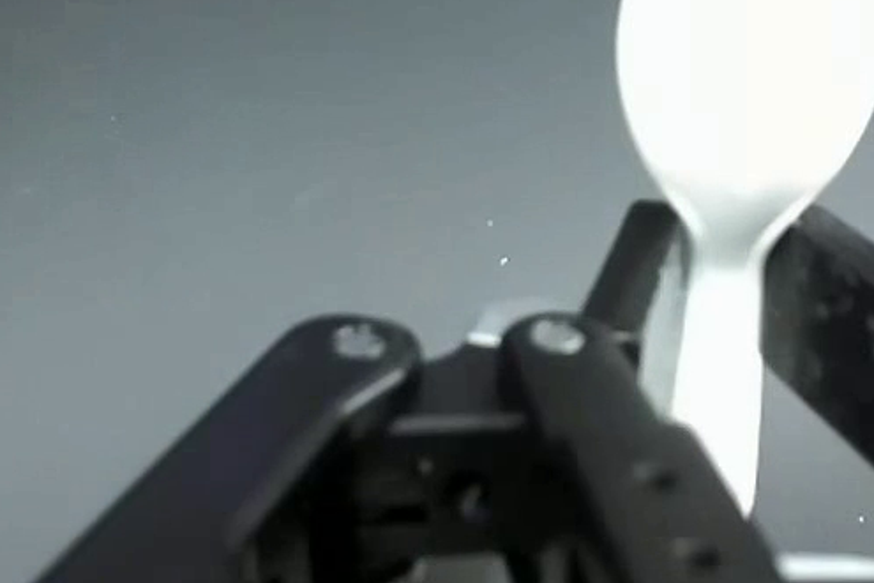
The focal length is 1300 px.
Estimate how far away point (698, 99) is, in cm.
16.2
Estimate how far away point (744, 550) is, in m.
0.090
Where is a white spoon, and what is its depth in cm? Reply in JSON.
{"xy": [754, 6], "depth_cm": 15.8}
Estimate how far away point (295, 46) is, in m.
0.409
